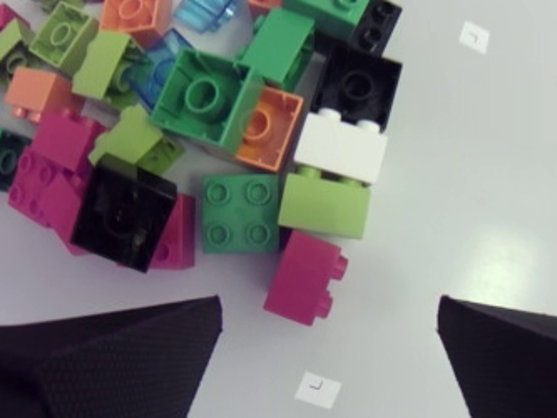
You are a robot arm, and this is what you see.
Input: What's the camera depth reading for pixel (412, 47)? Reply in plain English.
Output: That's 0.168 m.
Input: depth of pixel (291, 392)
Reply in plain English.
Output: Depth: 0.164 m.
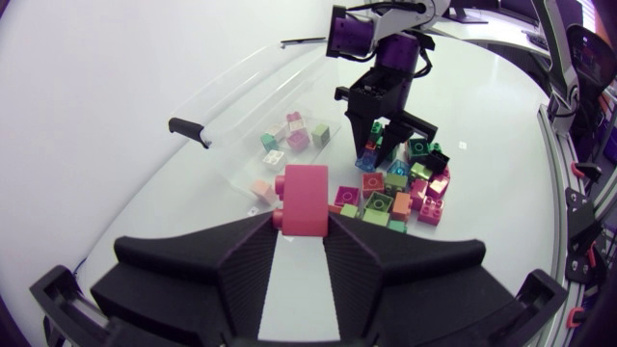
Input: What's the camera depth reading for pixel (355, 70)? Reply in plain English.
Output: That's 0.621 m.
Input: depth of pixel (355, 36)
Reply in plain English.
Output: Depth: 0.225 m.
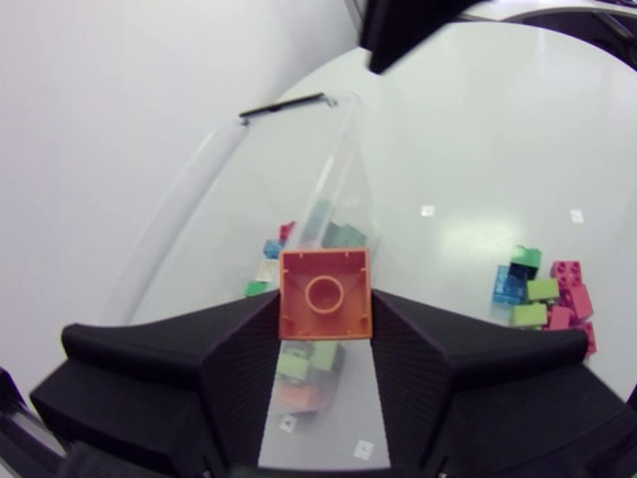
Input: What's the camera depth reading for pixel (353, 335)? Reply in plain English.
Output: That's 0.098 m.
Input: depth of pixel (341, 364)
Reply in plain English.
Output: Depth: 0.283 m.
